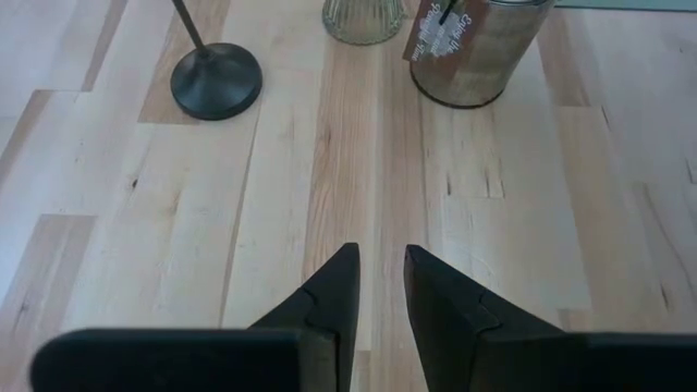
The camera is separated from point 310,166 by 24.6 centimetres.
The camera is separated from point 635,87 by 27.2 centimetres.
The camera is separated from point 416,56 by 22.1 centimetres.
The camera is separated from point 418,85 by 27.2 centimetres.
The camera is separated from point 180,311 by 20.8 centimetres.
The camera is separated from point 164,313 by 20.7 centimetres.
